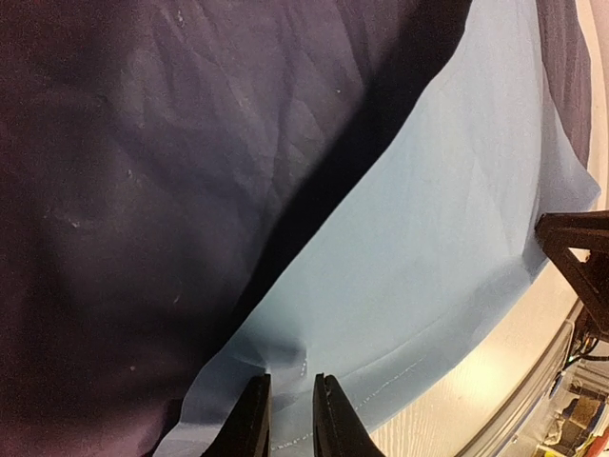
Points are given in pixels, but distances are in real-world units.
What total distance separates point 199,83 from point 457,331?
0.164 meters

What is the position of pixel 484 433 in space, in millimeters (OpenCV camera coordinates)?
(177, 198, 224)

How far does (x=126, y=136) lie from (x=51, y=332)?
0.053 metres

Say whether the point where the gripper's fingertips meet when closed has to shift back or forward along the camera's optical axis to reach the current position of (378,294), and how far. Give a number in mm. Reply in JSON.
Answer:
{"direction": "forward", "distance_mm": 20}

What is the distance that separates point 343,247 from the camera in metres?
0.102

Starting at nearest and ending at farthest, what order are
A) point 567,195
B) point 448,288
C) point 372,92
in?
point 372,92 < point 448,288 < point 567,195

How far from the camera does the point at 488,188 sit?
5.64 inches

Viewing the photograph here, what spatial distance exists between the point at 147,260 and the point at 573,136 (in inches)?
13.70

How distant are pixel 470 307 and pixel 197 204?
0.496ft

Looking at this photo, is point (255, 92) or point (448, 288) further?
point (448, 288)

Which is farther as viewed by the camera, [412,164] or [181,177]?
[412,164]

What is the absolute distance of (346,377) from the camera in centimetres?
11.5

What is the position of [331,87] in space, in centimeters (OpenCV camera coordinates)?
(1.0, -4.0, 9.1)

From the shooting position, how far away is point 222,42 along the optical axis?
7.3cm

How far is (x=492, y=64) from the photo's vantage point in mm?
134

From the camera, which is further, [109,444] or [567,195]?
[567,195]

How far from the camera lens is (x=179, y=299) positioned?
3.10 inches

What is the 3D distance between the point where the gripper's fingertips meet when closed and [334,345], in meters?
0.021

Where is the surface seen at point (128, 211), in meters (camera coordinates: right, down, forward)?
(-0.039, -0.003, 0.069)

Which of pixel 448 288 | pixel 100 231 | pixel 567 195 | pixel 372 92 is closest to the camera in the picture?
pixel 100 231

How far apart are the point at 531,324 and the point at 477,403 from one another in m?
0.092

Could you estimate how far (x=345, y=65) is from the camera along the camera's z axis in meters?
0.092

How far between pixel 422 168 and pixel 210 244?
82mm

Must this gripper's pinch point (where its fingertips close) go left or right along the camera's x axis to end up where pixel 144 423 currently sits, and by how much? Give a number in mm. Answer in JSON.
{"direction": "left", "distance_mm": 47}

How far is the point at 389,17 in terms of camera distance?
0.319 ft

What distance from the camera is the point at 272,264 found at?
91 millimetres

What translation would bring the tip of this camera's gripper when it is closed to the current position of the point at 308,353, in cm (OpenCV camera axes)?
(0.4, -0.8, 0.9)
